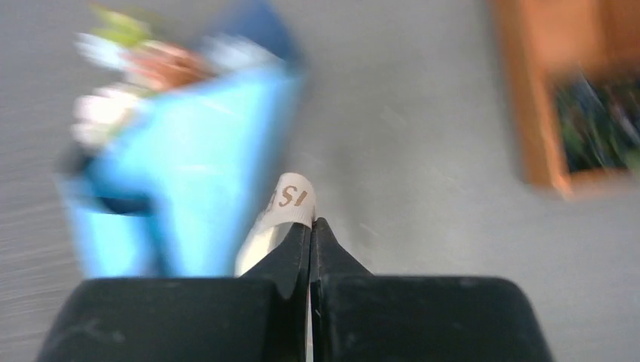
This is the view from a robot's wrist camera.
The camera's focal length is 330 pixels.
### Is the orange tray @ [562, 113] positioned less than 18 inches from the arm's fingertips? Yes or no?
yes

